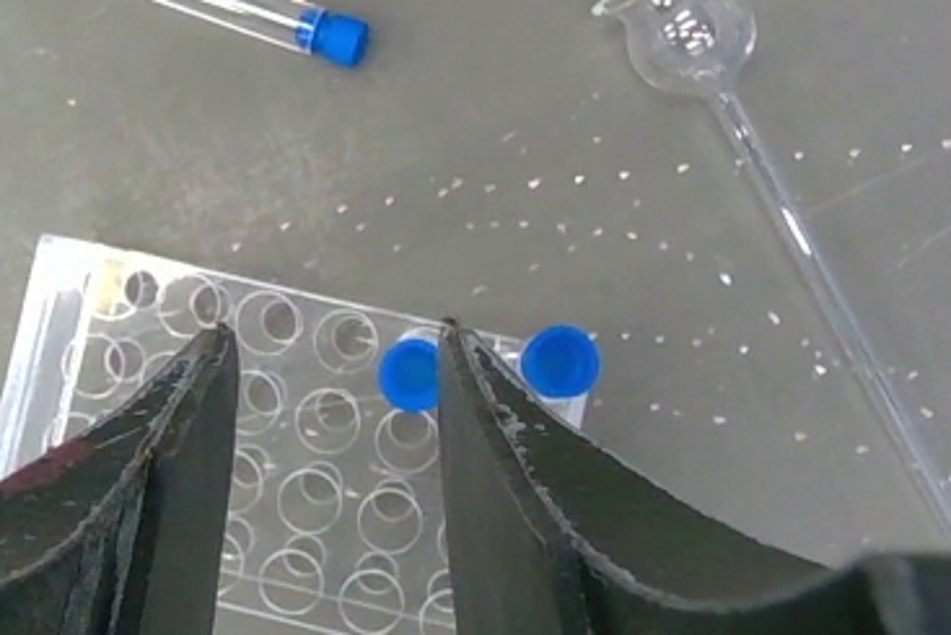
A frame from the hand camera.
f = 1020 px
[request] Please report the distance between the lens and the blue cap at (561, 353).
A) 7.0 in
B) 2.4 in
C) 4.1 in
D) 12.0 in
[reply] A
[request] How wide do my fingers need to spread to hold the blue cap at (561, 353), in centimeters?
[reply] 1.4 cm
